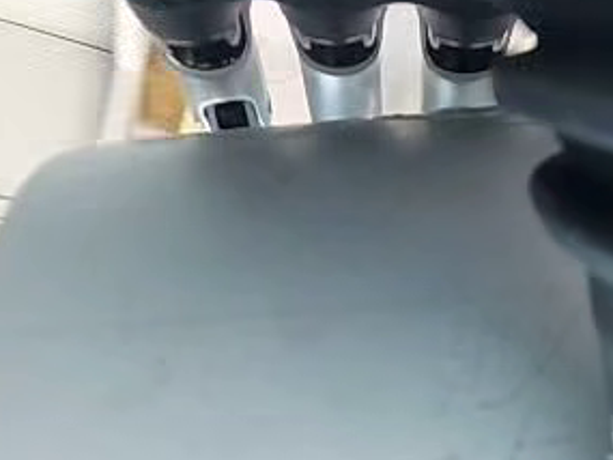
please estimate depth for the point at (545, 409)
77 millimeters
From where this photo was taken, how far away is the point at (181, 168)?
106 millimeters
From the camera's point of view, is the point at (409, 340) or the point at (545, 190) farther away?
the point at (409, 340)
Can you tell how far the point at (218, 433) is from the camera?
89 millimeters
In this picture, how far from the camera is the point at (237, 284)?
96 millimeters
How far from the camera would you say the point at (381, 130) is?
102 millimeters
